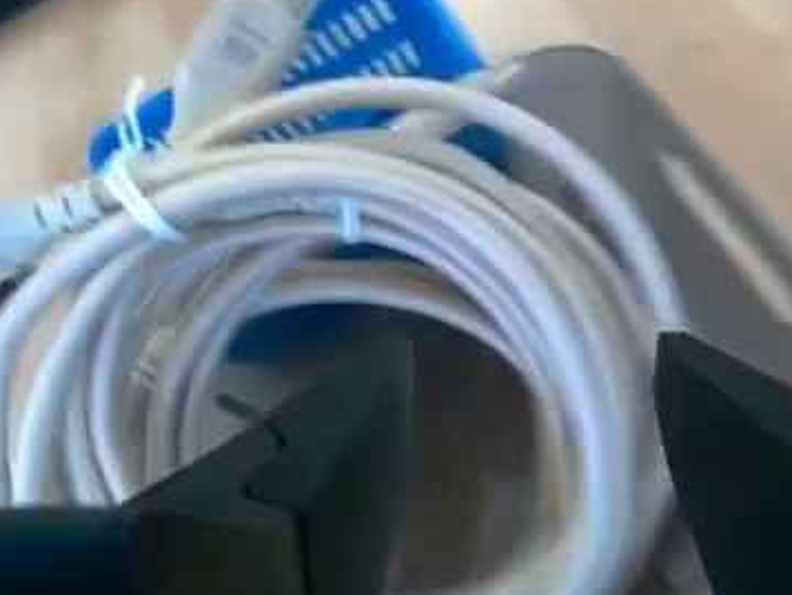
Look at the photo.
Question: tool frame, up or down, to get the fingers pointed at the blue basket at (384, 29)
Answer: up

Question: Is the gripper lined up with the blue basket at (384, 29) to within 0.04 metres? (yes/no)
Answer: no

